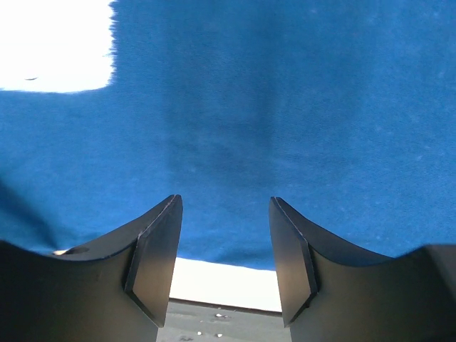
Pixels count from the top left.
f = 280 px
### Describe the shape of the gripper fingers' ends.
Tapered, narrowing toward the tips

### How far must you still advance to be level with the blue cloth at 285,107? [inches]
About 1.6 inches

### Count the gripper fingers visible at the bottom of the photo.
There are two gripper fingers.

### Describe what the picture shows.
Two dark gripper fingers point toward a blue cloth spread over a white surface, with a bit of grey floor visible at the bottom.

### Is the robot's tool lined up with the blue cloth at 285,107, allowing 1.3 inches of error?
No

